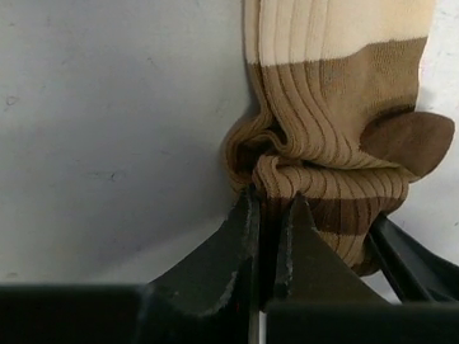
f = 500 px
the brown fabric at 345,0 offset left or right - 1.9 centimetres right
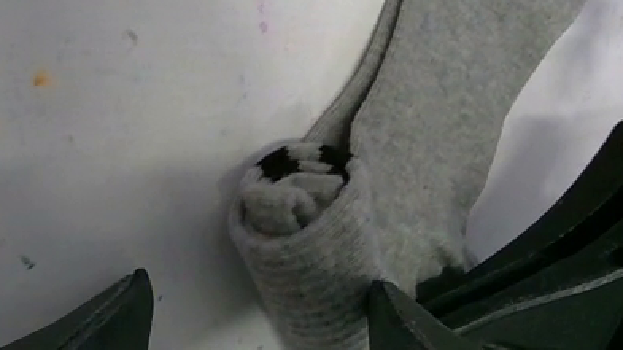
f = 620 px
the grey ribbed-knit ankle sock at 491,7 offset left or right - 7.5 centimetres right
